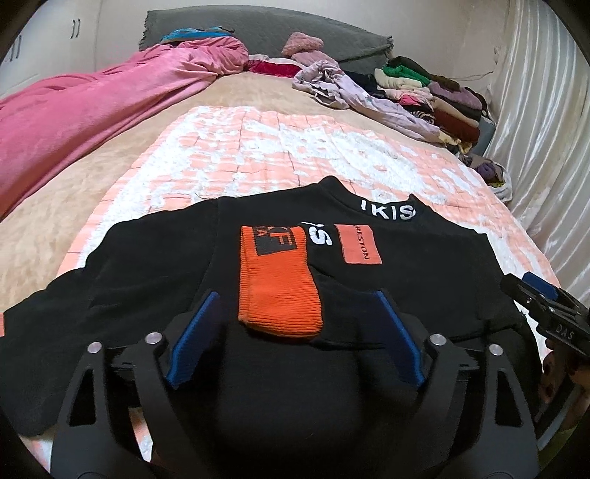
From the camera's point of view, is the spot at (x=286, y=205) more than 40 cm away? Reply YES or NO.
NO
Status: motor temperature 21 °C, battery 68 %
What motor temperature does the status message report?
21 °C
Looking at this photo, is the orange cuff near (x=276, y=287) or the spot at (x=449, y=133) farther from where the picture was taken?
spot at (x=449, y=133)
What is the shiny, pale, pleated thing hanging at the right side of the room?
It is a curtain.
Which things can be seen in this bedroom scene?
There is a bed with a grey headboard, a black top, a pink blanket, a pile of folded clothes, a curtain, a white cabinet and gripper parts.
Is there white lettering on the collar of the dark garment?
Yes, there is.
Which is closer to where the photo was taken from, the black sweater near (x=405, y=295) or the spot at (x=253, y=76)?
black sweater near (x=405, y=295)
